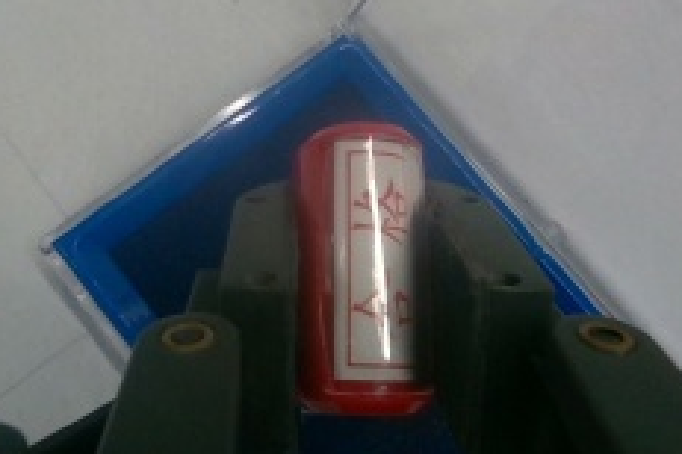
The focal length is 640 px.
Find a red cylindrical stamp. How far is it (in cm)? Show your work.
Pixel: (358, 178)
Edge pixels: (357, 125), (365, 411)
Apparent span = √((365 − 357)² + (411 − 125)²) = 286 px
True span ≈ 4.3 cm
Depth = focal length × true span / apparent span = 640 × 4.3 / 286 = 9.6 cm
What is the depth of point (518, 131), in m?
0.168
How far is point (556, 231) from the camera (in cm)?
16.3
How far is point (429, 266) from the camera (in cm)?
9.5
